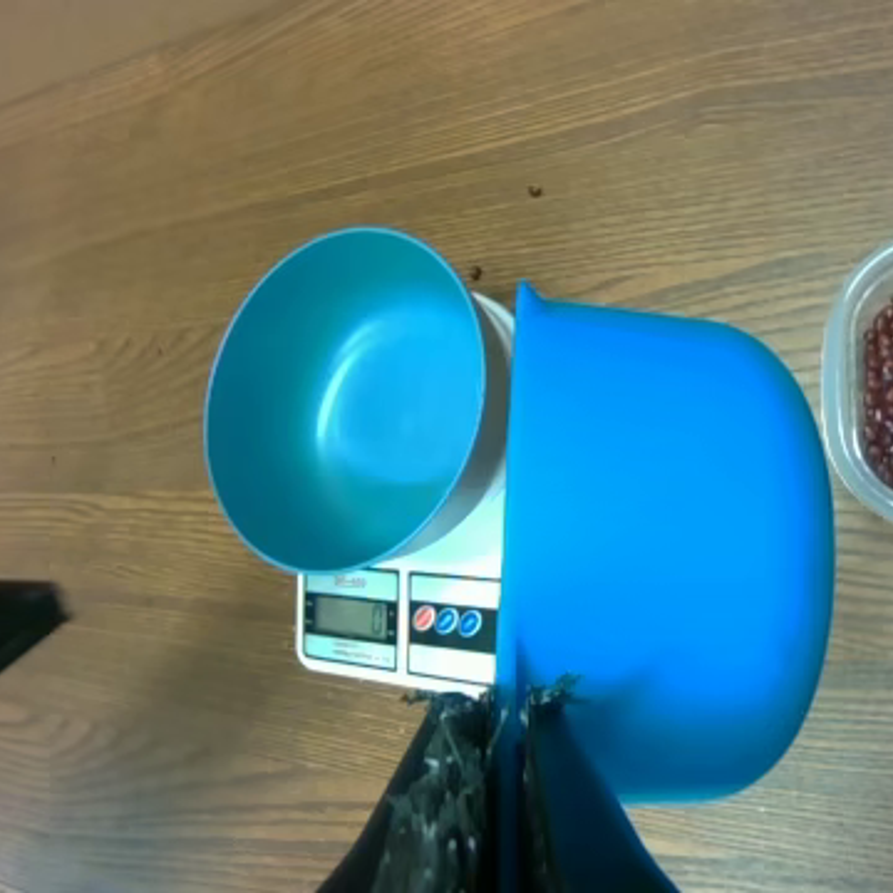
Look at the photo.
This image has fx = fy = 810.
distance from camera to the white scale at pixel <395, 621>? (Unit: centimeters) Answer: The depth is 44.1 cm.
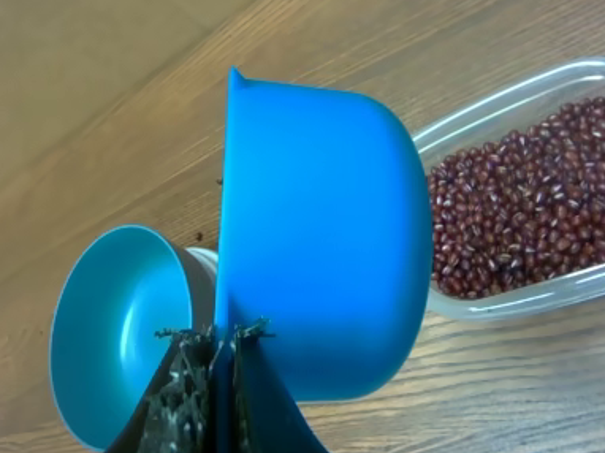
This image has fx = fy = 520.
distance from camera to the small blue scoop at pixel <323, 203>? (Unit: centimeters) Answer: The depth is 10.0 cm.
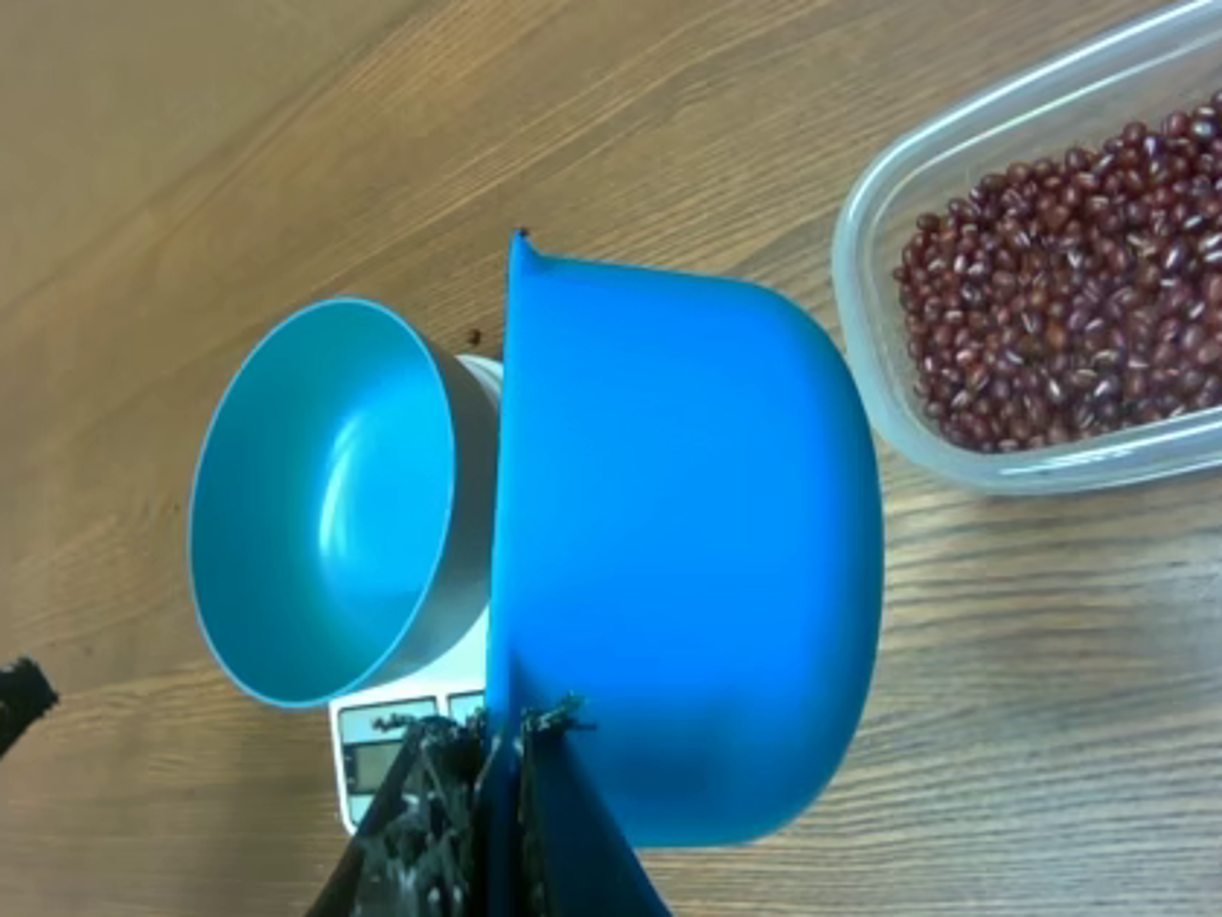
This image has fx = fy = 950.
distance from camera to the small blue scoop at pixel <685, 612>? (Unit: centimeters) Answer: The depth is 9.7 cm.
